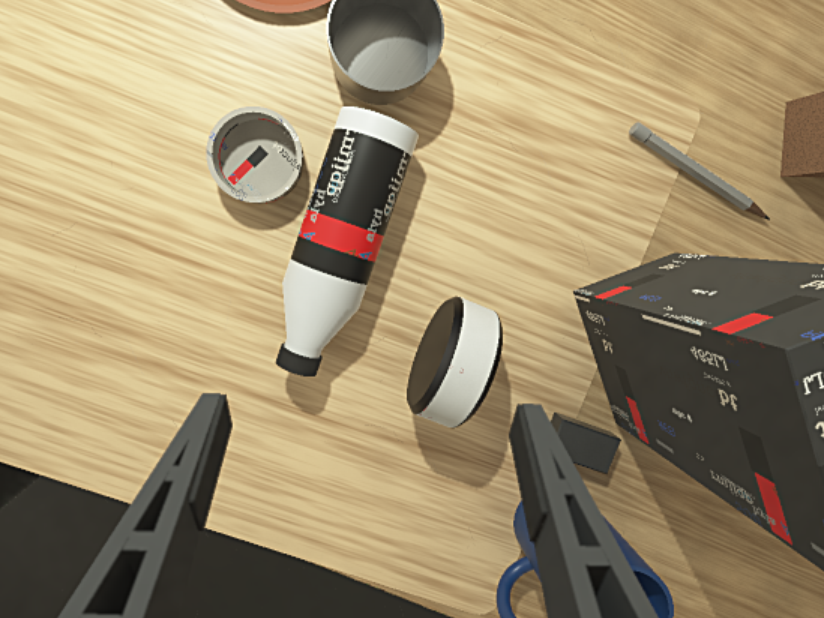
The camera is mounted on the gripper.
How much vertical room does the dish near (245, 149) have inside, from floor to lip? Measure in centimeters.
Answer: 2 centimeters.
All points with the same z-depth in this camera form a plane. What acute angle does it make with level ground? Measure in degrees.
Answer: 11°.
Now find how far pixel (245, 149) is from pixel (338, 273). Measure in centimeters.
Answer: 12 centimeters.
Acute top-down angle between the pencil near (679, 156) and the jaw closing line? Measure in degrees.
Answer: 29°.
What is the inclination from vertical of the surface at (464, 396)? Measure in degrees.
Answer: 74°.
